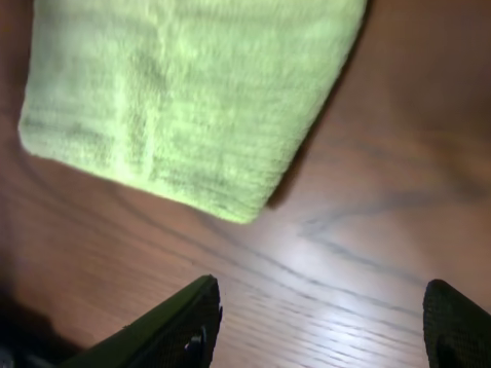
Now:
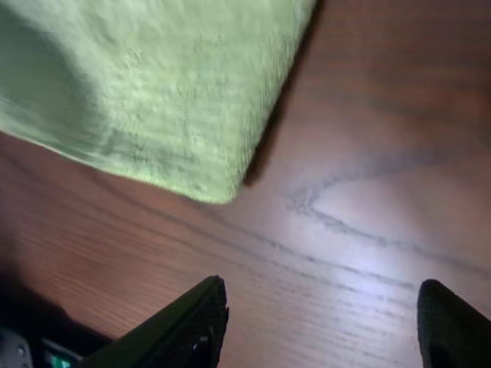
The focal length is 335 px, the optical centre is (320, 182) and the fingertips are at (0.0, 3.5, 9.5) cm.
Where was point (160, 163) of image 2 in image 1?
[194, 186]
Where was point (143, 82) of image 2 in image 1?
[184, 115]
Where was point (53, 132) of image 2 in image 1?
[98, 158]
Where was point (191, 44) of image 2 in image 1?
[234, 87]
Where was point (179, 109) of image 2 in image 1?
[216, 140]
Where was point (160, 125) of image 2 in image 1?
[197, 153]
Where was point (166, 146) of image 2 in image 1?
[200, 171]
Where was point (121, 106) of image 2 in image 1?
[161, 135]
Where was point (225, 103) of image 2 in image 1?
[261, 137]
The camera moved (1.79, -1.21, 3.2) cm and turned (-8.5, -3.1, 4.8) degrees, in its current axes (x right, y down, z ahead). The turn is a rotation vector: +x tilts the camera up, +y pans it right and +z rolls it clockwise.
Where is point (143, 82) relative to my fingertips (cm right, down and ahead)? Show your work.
Same point in image 1: (184, 115)
Lens distortion: small
Without the rotation = (184, 115) rotated by (8.5, 3.1, -4.8) degrees = (193, 75)
Shift in x = 193 - 143 = 50 px
Pixels from centre = 193 - 320 = -127 px
Depth = (focal length * move right - pixels from centre * move ahead) / shift = (335 * 1.79 - (-127) * 3.2) / 50 = (599.65 - (-406.4)) / 50 = 1006.05 / 50 = 20.1 cm
Right of the camera = (x - centre x) * depth / focal length = (143 - 320) * 20.1 / 335 = -10.6 cm
Down from the camera = (y - centre y) * depth / focal length = (82 - 182) * 20.1 / 335 = -6.0 cm
Offset = (right, down, depth) - fingertips = (-10.6, -6.0, 20.1) - (0.0, 3.5, 9.5) = (-10.6, -9.5, 10.6) cm
Would the fingertips close on that exact spot? no
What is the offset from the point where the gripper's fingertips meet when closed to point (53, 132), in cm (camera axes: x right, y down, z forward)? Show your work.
Same point in image 1: (98, 158)
Lens distortion: small
Without the rotation = (98, 158) rotated by (8.5, 3.1, -4.8) degrees = (116, 127)
Shift in x = 116 - 53 = 63 px
Pixels from centre = 116 - 320 = -204 px
Depth = (focal length * move right - pixels from centre * move ahead) / shift = (335 * 1.79 - (-204) * 3.2) / 63 = (599.65 - (-652.8)) / 63 = 1252.45 / 63 = 19.9 cm
Right of the camera: about -16.1 cm
Down from the camera: about -3.0 cm
Offset = (right, down, depth) - fingertips = (-16.1, -3.0, 19.9) - (0.0, 3.5, 9.5) = (-16.1, -6.5, 10.4) cm
Would the fingertips close on that exact spot? no
